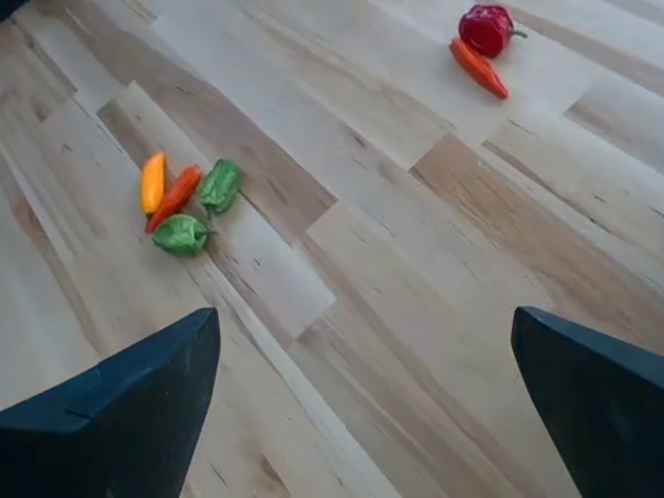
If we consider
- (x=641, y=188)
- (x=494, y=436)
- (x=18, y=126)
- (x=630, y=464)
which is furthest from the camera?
(x=18, y=126)

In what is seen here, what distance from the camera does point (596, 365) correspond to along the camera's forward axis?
0.08 m

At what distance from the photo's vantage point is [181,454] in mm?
85

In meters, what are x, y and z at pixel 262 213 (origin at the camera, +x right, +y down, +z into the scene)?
(-0.047, -0.024, 0.305)

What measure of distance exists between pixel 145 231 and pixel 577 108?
299 mm

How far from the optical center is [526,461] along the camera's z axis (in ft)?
0.70

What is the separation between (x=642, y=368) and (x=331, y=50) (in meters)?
0.33

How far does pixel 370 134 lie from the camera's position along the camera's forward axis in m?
0.31

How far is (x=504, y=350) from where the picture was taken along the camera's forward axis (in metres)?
0.23

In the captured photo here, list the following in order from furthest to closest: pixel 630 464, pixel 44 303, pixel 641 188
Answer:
pixel 44 303
pixel 641 188
pixel 630 464

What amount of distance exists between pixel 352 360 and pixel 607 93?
8.85 inches

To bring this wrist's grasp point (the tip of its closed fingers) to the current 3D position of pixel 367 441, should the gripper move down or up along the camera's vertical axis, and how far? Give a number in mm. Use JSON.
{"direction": "down", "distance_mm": 82}

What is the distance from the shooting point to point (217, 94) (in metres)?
0.36

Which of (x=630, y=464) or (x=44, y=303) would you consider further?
(x=44, y=303)

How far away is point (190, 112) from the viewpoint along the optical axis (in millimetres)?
358

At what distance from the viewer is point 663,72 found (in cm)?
27.0

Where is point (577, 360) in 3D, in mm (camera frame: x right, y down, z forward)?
(45, 21, 83)

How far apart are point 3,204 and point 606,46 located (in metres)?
0.47

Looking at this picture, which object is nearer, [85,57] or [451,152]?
[451,152]

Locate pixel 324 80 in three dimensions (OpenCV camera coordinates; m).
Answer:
(-0.006, -0.126, 0.336)

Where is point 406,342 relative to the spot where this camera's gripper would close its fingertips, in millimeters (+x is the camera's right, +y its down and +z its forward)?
(30, 33, 140)

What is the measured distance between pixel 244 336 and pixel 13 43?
1.408 feet

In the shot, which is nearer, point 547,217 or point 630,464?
point 630,464

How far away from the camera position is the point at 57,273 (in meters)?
0.33

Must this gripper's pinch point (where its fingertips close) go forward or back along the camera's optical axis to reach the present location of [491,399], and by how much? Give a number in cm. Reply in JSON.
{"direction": "forward", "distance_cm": 11.9}

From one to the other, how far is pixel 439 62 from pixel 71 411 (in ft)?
1.04

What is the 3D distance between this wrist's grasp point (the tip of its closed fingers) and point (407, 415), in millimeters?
146
